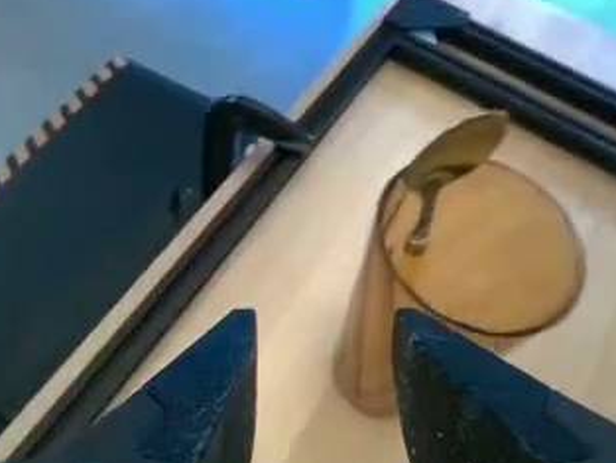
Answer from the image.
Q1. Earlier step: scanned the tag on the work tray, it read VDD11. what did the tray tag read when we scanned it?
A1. The tray tag read VDD11.

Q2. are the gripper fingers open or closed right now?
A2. open

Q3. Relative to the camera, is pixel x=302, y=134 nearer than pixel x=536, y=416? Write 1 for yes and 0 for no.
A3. 0

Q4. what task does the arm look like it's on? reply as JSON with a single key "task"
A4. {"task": "handling a spoon and a cup"}

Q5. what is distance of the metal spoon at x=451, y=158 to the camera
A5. 286 mm

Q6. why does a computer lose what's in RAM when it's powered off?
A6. Ordinary RAM is volatile, so it needs constant power to hold its data.

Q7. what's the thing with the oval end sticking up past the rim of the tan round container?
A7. a spoon

